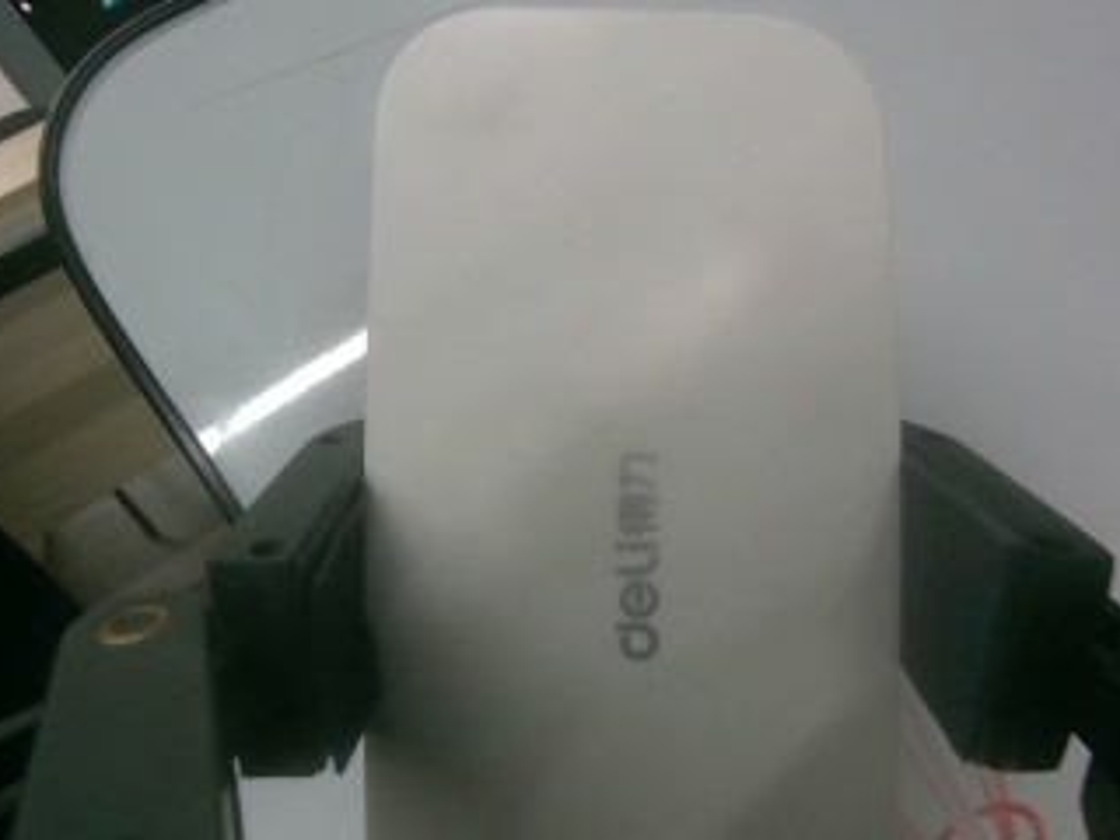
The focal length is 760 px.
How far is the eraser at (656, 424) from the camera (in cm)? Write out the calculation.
Physical size ≈ 6.0 cm
Edges: (365, 427), (897, 423)
Size in pixels = sqrt((897 - 365)^2 + (427 - 423)^2) = 532 px
Depth = focal length * physical size / size in pixels = 760 * 6.0 / 532 = 8.6 cm
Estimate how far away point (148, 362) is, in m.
0.128
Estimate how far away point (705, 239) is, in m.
0.086
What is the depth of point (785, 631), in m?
0.084
